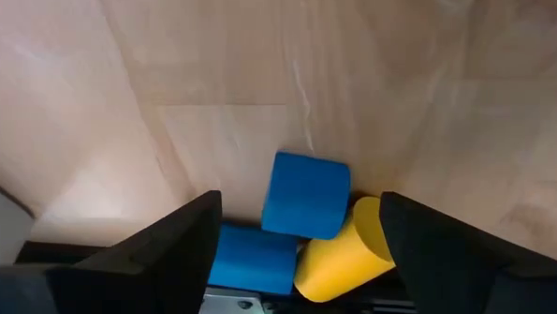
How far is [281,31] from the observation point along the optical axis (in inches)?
3.38

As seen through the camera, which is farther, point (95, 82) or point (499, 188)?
point (499, 188)

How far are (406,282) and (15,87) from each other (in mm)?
151

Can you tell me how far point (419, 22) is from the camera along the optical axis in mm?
81

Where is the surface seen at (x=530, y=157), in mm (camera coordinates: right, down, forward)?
(93, 0, 112)

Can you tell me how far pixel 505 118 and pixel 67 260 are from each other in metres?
0.257

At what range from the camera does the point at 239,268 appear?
0.470ft

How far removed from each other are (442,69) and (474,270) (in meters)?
0.057

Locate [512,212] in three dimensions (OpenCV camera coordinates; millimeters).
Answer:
(105, 25, 137)

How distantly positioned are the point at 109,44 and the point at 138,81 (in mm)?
14

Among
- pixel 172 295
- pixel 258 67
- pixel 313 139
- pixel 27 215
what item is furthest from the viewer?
pixel 27 215

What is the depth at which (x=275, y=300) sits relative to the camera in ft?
0.574

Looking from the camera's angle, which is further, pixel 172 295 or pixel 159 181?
pixel 159 181

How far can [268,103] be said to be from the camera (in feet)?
0.345

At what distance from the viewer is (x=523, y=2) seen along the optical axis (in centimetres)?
7.5

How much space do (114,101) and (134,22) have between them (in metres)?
0.035

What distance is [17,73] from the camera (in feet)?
0.343

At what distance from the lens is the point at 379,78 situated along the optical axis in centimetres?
9.4

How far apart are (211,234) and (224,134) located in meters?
0.041

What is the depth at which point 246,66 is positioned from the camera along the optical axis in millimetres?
95

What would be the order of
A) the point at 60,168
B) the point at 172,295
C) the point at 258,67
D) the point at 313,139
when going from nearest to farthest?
the point at 172,295 → the point at 258,67 → the point at 313,139 → the point at 60,168

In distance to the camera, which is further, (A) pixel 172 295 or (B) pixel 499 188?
(B) pixel 499 188

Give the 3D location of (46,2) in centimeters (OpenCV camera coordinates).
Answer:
(-6.7, -4.5, 8.5)
